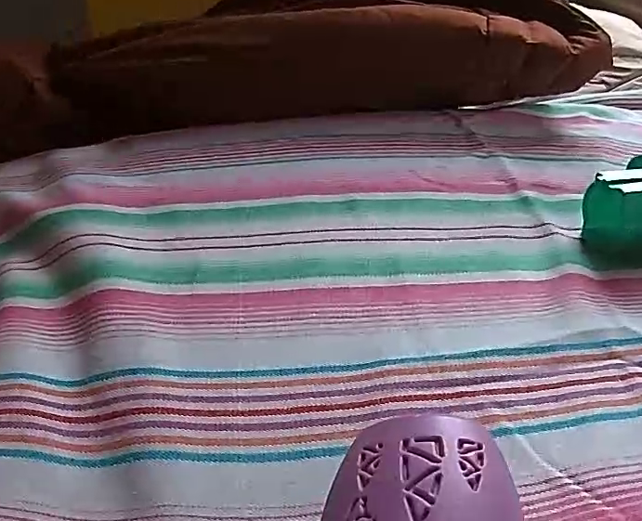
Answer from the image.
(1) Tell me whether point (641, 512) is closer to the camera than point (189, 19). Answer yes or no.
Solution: yes
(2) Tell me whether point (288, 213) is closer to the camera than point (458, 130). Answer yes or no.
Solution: yes
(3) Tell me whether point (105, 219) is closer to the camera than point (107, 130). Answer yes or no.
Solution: yes
